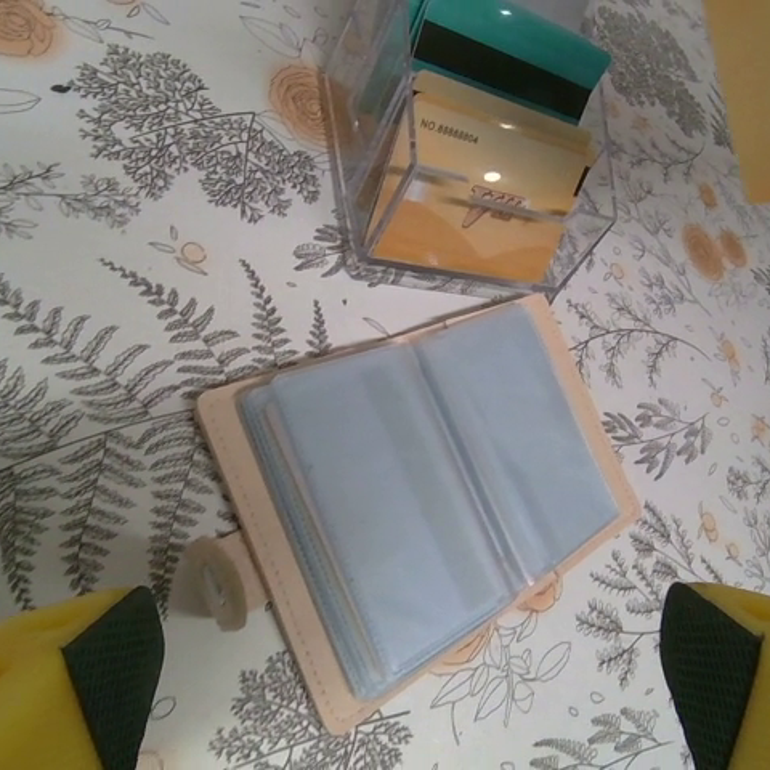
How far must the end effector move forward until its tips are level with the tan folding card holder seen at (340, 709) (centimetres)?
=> 4.8 cm forward.
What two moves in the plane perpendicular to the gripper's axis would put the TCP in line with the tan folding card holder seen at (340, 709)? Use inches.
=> Shift 0.7 in to the left and 3.4 in down.
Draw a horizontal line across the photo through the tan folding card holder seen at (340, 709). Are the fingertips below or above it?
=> In the photo, the fingertips are above the tan folding card holder seen at (340, 709).
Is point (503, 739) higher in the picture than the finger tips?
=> No.
